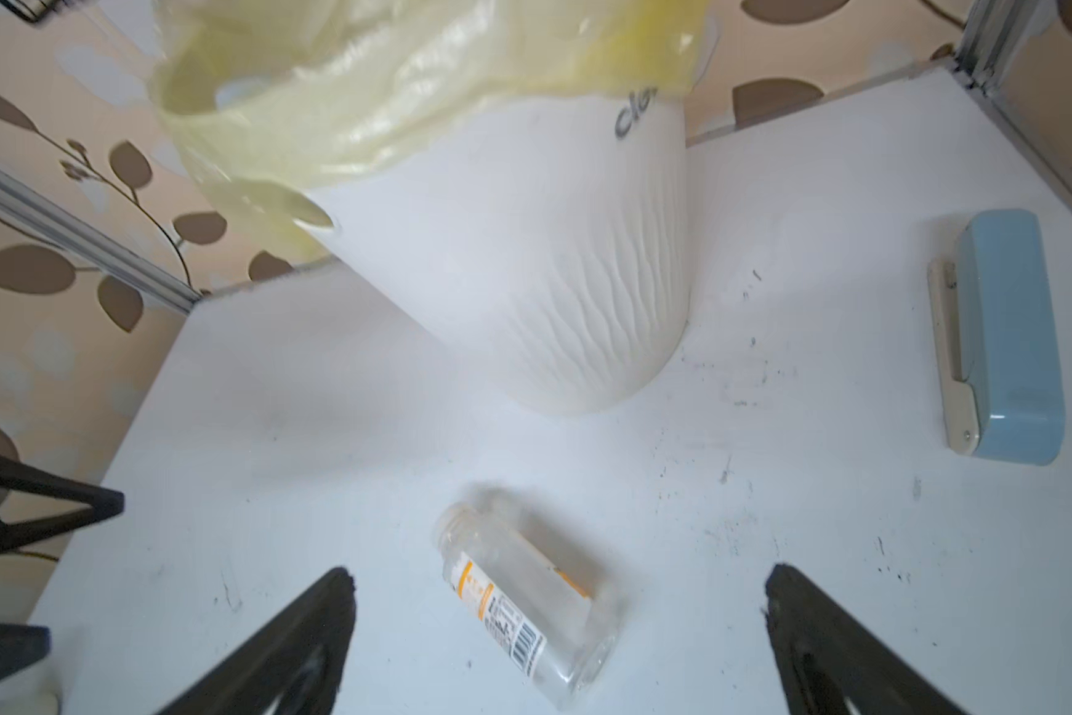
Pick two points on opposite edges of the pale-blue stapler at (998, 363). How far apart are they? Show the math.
Real size: about 14.9 cm
Edges: (980, 213), (1010, 460)
Size in the image = sqrt((1010 - 980)^2 + (460 - 213)^2) = 249 px
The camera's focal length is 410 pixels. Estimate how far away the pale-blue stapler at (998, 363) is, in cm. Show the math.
Distance = focal length * real size / size in the image = 410 * 14.9 / 249 = 24.5 cm
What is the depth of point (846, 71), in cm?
46.0
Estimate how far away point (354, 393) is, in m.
0.490
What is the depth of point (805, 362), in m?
0.332
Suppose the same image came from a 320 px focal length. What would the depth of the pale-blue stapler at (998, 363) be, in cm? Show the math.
Distance = focal length * real size / size in the image = 320 * 14.9 / 249 = 19.1 cm
